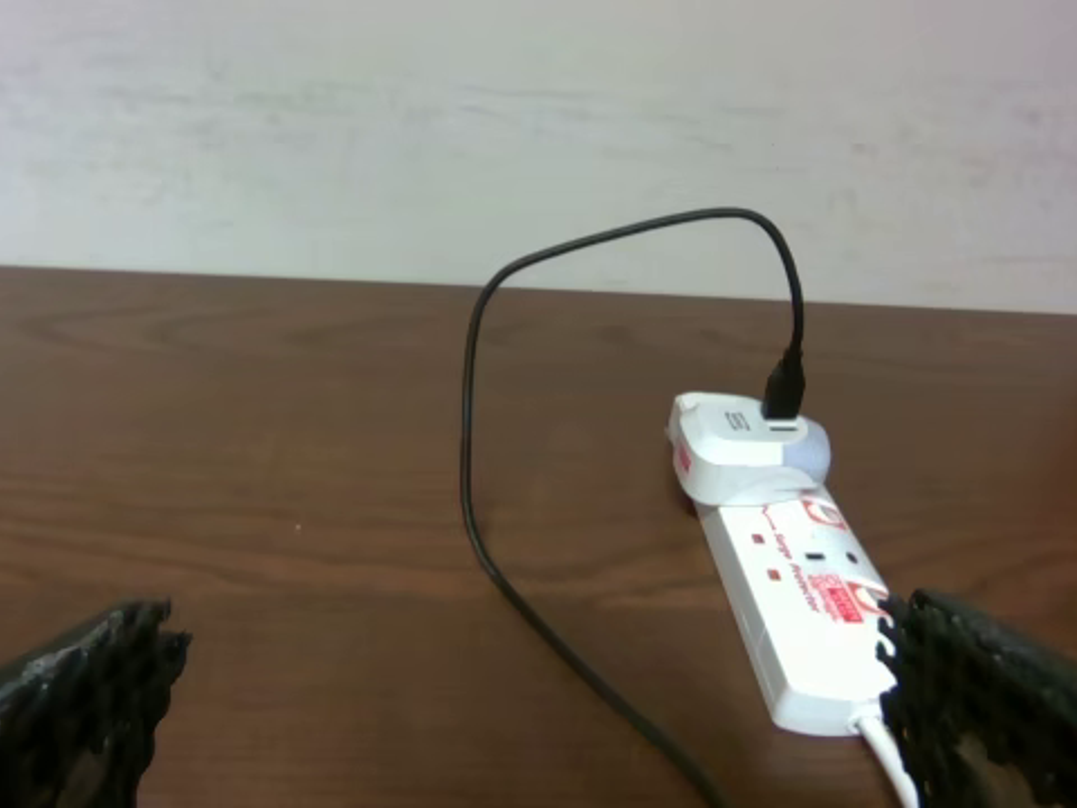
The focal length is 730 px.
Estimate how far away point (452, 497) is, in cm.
38.2
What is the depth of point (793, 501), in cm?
34.8
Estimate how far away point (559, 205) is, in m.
0.59
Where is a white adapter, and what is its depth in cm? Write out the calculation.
Position in the image: (752, 461)
Edges: (729, 396), (858, 731)
Size in pixels = sqrt((858 - 729)^2 + (731 - 396)^2) = 359 px
Physical size ≈ 15.7 cm
Depth = focal length * physical size / size in pixels = 730 * 15.7 / 359 = 31.9 cm
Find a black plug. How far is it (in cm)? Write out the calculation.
Position in the image: (786, 378)
Edges: (779, 418), (793, 346)
Size in pixels = sqrt((793 - 779)^2 + (418 - 346)^2) = 73 px
Physical size ≈ 3.6 cm
Depth = focal length * physical size / size in pixels = 730 * 3.6 / 73 = 36.0 cm
